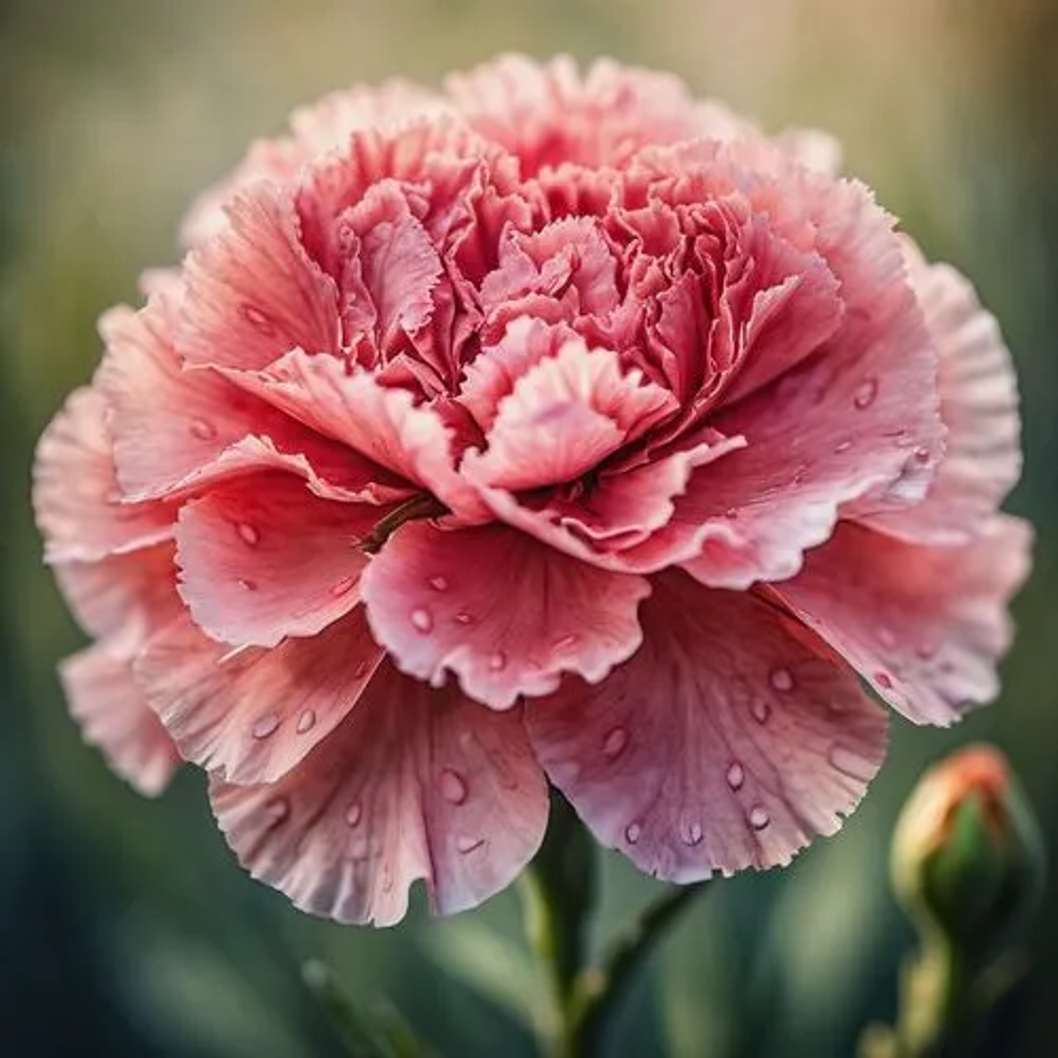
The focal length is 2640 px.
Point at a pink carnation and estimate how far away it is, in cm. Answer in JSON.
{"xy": [536, 489], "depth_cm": 19.0}
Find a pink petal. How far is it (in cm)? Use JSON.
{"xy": [709, 741], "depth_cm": 18.9}
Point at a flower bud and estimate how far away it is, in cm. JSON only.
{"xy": [968, 851], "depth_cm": 22.8}
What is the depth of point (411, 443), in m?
0.180
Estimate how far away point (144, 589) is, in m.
0.210
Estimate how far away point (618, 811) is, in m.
0.186
